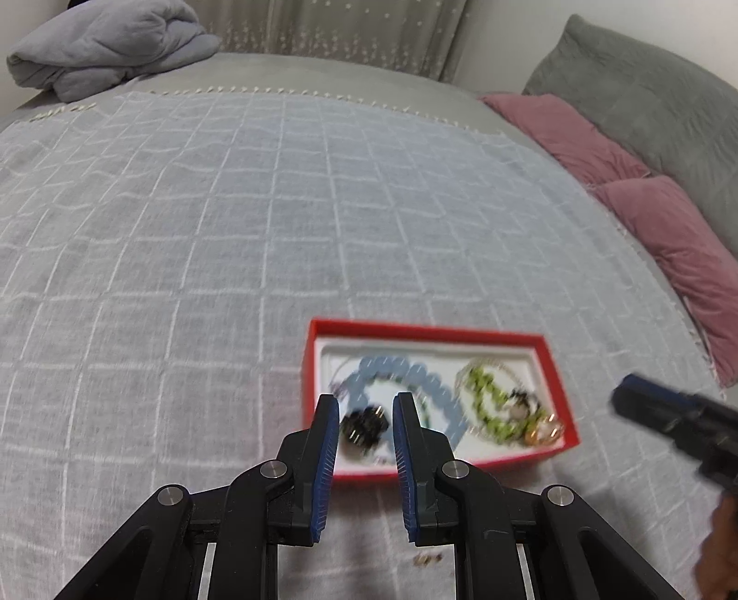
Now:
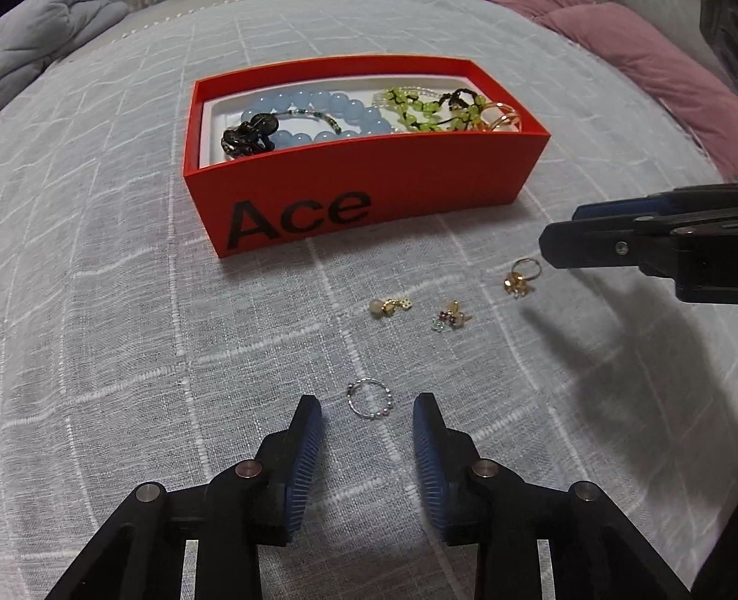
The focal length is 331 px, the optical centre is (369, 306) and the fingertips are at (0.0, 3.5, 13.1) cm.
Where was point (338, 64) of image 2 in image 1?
[438, 332]
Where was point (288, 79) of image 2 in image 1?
[391, 336]
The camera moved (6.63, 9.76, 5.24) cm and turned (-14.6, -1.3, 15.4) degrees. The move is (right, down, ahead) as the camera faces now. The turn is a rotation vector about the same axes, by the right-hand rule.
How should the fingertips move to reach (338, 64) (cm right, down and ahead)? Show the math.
In image 1: (438, 332)
Lens distortion: too large to triangulate
Depth ≈ 16.4 cm
Right of the camera ≈ -1.9 cm
Down from the camera ≈ -15.0 cm
Offset = (right, down, depth) − fingertips = (-1.9, -15.0, 16.4) − (0.0, 3.5, 13.1) = (-1.9, -18.5, 3.3) cm
Between the fingers? no
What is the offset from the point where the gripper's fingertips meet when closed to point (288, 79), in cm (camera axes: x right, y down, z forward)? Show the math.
In image 1: (391, 336)
Lens distortion: too large to triangulate
Depth ≈ 16.3 cm
Right of the camera ≈ -4.9 cm
Down from the camera ≈ -13.9 cm
Offset = (right, down, depth) − fingertips = (-4.9, -13.9, 16.3) − (0.0, 3.5, 13.1) = (-4.9, -17.4, 3.2) cm
Between the fingers? no
